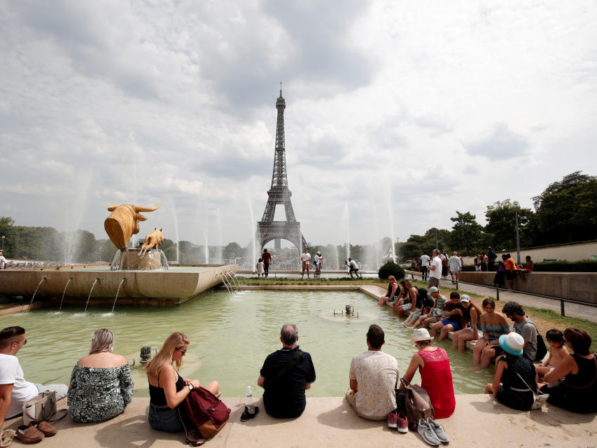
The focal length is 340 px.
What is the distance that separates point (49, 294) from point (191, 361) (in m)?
7.91

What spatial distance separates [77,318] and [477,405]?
9.93 meters

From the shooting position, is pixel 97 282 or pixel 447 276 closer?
pixel 97 282

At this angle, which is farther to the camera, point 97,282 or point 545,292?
point 545,292

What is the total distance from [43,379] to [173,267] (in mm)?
17576

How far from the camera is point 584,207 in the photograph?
33456 mm

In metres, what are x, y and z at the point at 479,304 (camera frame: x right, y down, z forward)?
(5.32, 2.37, 10.12)

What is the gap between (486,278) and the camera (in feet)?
55.7

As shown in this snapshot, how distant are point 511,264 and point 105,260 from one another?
73772 mm

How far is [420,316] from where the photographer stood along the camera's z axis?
27.8 ft

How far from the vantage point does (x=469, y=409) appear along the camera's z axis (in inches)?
147

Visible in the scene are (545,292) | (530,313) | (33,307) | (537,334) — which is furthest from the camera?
(545,292)

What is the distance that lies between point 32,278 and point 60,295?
92 centimetres

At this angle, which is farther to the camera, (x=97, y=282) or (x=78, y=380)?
(x=97, y=282)

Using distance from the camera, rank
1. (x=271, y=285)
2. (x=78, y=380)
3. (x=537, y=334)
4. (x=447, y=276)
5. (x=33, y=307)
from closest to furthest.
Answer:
(x=78, y=380)
(x=537, y=334)
(x=33, y=307)
(x=271, y=285)
(x=447, y=276)

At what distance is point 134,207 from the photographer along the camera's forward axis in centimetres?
1397

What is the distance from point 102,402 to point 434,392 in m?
3.32

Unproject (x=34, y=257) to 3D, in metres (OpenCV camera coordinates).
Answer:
(-49.03, 6.35, 63.64)

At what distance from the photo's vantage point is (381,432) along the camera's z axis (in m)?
3.25

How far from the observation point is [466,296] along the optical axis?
22.6 ft

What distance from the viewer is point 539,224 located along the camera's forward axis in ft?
137

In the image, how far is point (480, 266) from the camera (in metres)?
21.3

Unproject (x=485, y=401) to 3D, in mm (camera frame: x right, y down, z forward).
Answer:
(2143, 2036, 3938)
